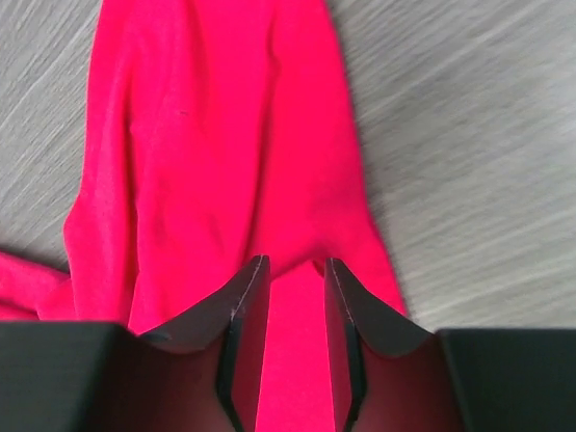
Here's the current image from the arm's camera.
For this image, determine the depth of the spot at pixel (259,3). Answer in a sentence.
That's 172 mm.

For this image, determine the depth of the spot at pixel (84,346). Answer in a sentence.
That's 34 mm.

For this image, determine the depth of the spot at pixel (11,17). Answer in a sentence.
That's 248 mm.

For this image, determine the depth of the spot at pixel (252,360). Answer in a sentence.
That's 103 mm.

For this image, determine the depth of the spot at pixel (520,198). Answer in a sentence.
That's 154 mm.

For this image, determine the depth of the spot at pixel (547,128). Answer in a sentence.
That's 145 mm.

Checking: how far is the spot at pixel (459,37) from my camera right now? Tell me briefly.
Approximately 150 mm.

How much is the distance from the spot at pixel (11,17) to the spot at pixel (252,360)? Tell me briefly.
Best guess: 265 mm.

